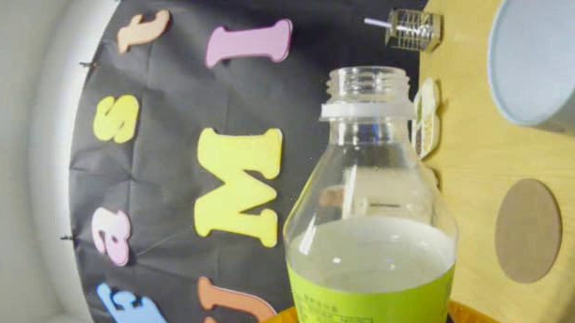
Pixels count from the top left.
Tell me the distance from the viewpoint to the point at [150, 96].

The point at [150, 96] sits about 97.2 centimeters away.

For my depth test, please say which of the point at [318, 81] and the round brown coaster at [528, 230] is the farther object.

My answer is the point at [318, 81].

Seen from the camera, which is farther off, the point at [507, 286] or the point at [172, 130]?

My answer is the point at [172, 130].

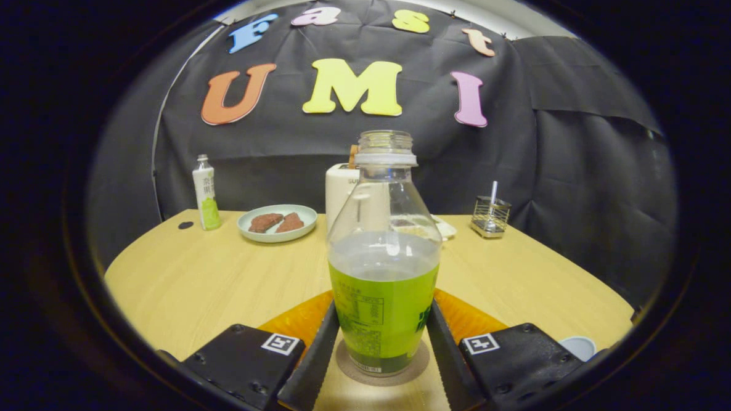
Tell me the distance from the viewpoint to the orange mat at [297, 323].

The orange mat at [297, 323] sits about 8.9 centimeters away.

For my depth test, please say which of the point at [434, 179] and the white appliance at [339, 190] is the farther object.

My answer is the point at [434, 179].

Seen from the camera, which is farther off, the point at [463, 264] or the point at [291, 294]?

My answer is the point at [463, 264].

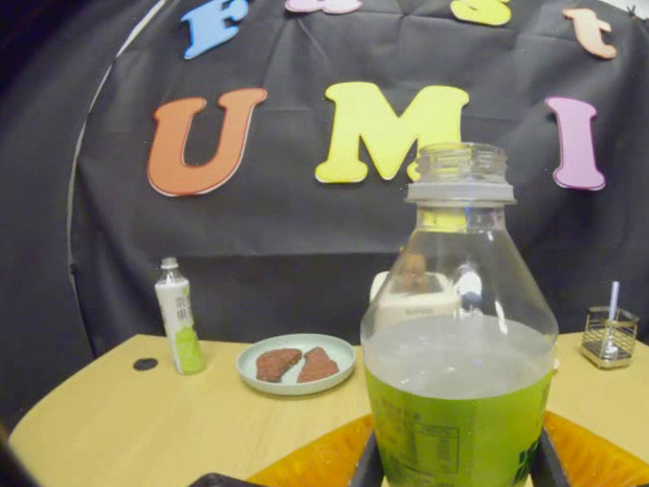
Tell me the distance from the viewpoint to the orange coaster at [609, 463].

The orange coaster at [609, 463] sits about 5.2 centimeters away.

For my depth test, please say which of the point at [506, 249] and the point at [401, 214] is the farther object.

My answer is the point at [401, 214].

